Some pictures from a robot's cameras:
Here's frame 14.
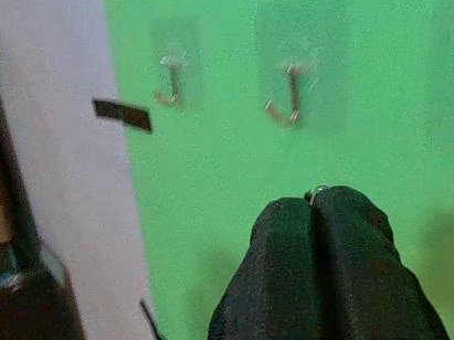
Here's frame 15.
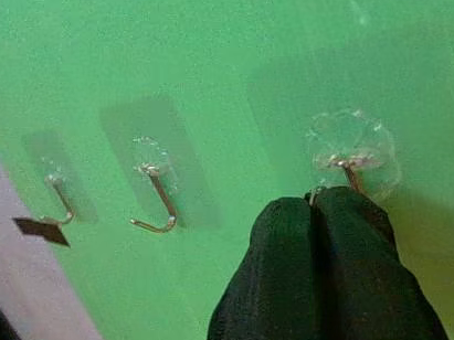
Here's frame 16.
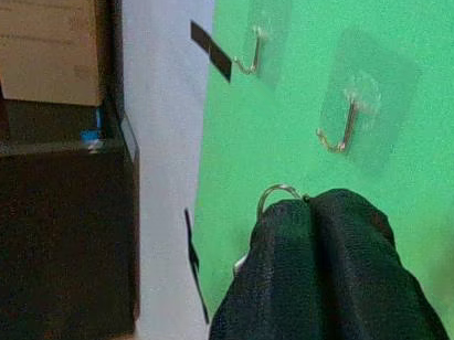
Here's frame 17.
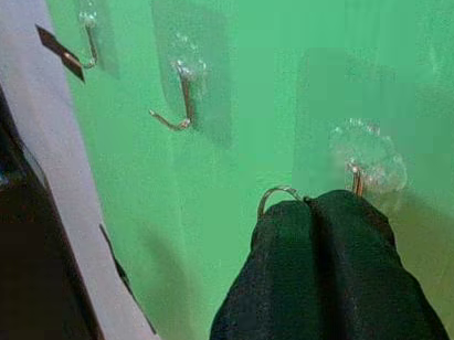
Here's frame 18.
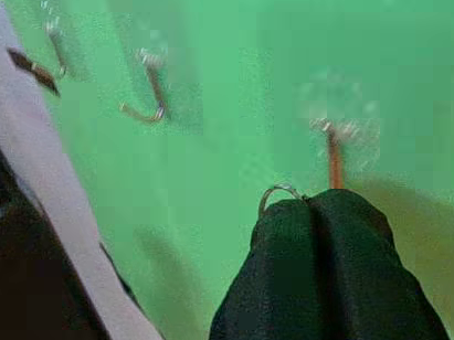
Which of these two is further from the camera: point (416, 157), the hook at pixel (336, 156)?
The hook at pixel (336, 156)

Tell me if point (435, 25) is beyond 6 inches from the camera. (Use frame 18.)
No

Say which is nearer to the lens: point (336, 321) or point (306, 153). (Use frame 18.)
Point (336, 321)

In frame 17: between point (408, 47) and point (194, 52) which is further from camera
Point (194, 52)

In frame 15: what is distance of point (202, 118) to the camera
~5.7 inches

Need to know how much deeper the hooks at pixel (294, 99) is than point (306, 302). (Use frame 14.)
~5.4 inches

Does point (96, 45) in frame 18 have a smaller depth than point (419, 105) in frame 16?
No

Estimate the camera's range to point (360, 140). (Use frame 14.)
~7.0 inches

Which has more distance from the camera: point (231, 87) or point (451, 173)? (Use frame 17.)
Point (231, 87)

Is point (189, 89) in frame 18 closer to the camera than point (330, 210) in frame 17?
No

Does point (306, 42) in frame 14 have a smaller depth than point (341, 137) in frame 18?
No

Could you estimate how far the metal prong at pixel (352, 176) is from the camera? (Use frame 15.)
~4.4 inches

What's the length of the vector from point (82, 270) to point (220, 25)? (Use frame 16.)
~26.2 inches

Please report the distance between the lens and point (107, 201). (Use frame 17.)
~15.2 inches

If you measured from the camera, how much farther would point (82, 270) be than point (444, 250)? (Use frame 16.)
~28.1 inches

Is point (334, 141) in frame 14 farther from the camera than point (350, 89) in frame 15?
Yes

